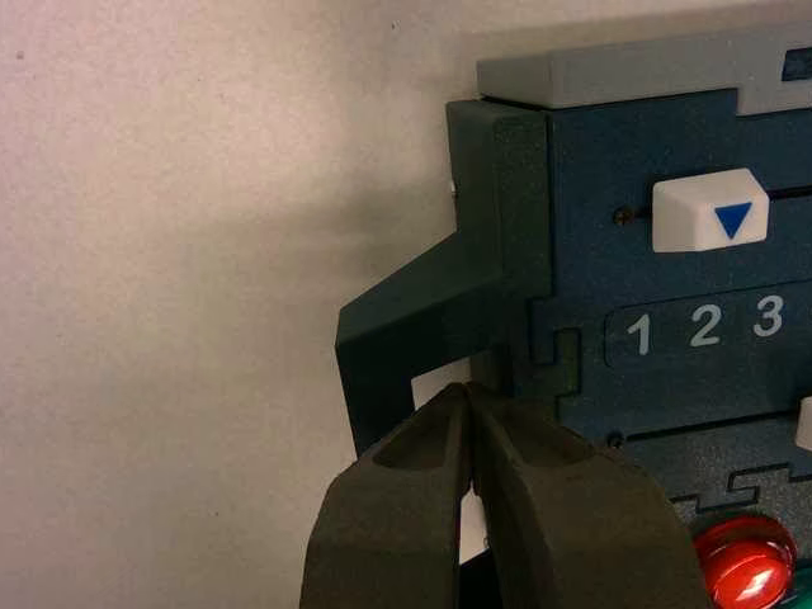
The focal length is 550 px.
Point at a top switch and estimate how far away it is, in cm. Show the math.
Position in the image: (709, 208)
Edges: (703, 175), (715, 248)
Span in the image = √((715 - 703)² + (248 - 175)²) = 74 px
Real span ≈ 1.3 cm
Depth = focal length · real span / span in the image = 550 · 1.3 / 74 = 9.7 cm
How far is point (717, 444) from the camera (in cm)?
12.6
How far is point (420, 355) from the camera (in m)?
0.108
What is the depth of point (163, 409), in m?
0.206
